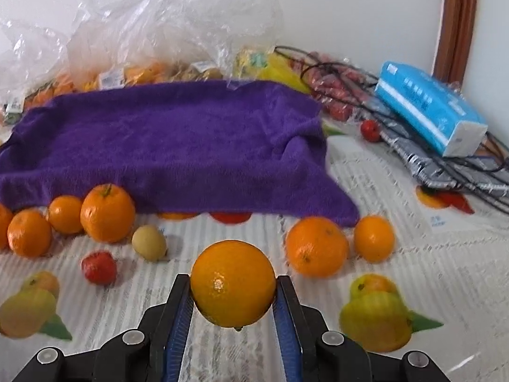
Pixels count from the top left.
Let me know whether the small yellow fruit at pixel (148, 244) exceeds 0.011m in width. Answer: Yes
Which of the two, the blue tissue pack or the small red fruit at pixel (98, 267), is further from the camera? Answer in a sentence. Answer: Of the pair the blue tissue pack and the small red fruit at pixel (98, 267), the one farther out is the blue tissue pack.
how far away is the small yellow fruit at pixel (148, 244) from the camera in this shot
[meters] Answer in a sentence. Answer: The image puts the small yellow fruit at pixel (148, 244) at a depth of 0.188m.
